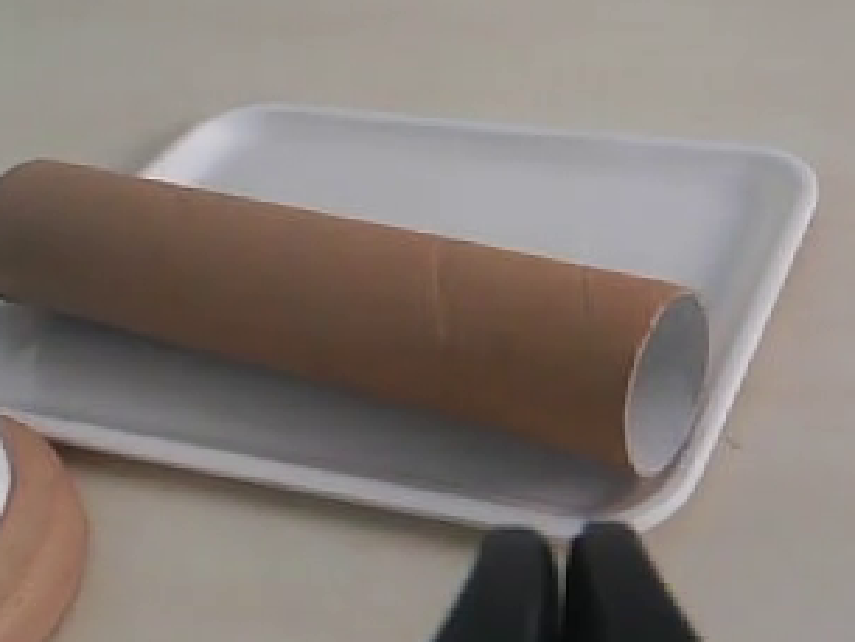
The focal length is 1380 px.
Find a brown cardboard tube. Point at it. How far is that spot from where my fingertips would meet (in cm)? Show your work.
Where the fingertips would meet: at (563, 622), depth ≈ 12.0 cm
Brown cardboard tube: at (559, 354), depth ≈ 35.7 cm
Forward = object depth − fingertip depth = 35.7 − 12.0 = 23.7 cm
Right of the fingertips ≈ -0.2 cm
Down from the fingertips ≈ -0.6 cm
Straight-line distance = √(forward² + right² + down²) = √(23.7² + (-0.2)² + (-0.6)²) = 23.7 cm
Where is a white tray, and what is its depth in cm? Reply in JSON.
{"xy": [707, 217], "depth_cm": 49.0}
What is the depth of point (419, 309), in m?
0.378
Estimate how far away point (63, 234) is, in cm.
44.0
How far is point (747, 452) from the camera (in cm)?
39.3
